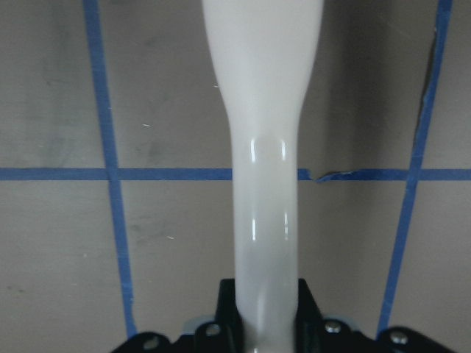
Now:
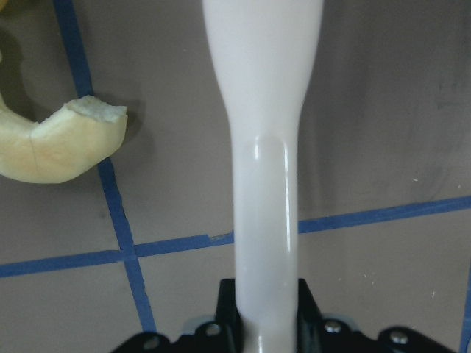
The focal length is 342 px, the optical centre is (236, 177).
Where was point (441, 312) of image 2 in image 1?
[96, 273]
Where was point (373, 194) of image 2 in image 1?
[6, 154]
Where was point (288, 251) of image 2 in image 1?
moved
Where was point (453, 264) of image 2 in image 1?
[96, 230]
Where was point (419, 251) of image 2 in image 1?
[61, 212]
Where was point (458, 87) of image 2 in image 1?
[64, 69]
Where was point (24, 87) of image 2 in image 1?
out of view
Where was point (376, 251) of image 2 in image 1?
[21, 207]
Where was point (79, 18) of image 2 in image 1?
out of view
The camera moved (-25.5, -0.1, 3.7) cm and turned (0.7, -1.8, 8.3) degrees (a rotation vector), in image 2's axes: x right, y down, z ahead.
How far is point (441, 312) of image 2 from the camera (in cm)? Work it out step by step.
Match in image 1: (96, 273)
Lens distortion: small
Corrected for the turn = (96, 273) rotated by (-0.7, 1.8, -8.3) degrees = (123, 295)
Shift in x = 123 - 441 = -318 px
Pixels from centre = 123 - 236 = -113 px
Depth = (focal length * move right - pixels from centre * move ahead) / shift = (342 * (-25.5) - (-113) * 3.7) / (-318) = (-8721 - (-418.1)) / (-318) = -8302.9 / (-318) = 26.1 cm
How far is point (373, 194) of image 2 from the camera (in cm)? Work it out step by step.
Match in image 1: (6, 154)
Lens distortion: small
Corrected for the turn = (6, 154) rotated by (-0.7, 1.8, -8.3) degrees = (21, 191)
Shift in x = 21 - 373 = -352 px
Pixels from centre = 21 - 236 = -215 px
Depth = (focal length * move right - pixels from centre * move ahead) / shift = (342 * (-25.5) - (-215) * 3.7) / (-352) = (-8721 - (-795.5)) / (-352) = -7925.5 / (-352) = 22.5 cm
